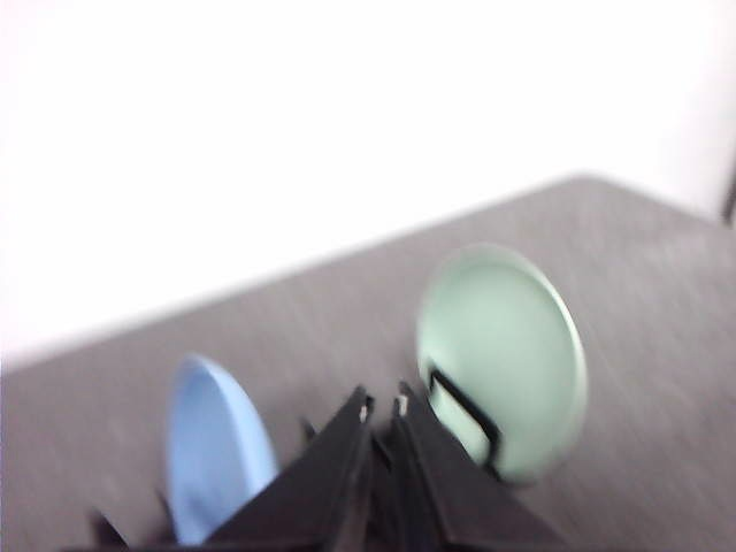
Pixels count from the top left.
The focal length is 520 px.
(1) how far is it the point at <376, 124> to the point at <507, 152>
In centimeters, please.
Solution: 30.4 cm.
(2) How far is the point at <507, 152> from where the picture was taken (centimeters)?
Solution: 98.3 cm.
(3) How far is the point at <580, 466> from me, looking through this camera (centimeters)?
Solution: 51.9 cm.
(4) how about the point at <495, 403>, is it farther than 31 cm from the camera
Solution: Yes.
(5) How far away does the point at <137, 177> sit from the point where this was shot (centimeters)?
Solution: 65.3 cm.
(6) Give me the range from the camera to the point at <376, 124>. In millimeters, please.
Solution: 801 mm.
